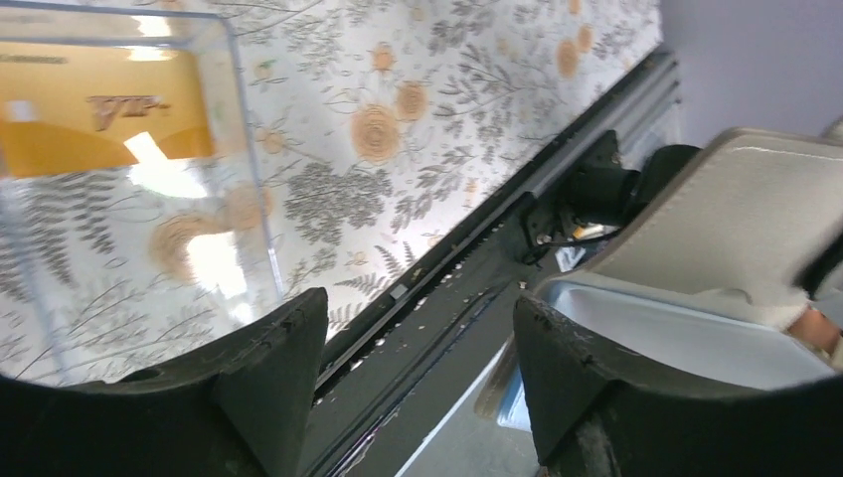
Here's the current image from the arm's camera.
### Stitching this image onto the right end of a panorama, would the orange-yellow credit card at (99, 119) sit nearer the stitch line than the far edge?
yes

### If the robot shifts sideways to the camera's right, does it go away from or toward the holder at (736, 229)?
toward

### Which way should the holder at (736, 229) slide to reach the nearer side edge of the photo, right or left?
right

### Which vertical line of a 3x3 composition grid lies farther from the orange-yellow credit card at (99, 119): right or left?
right

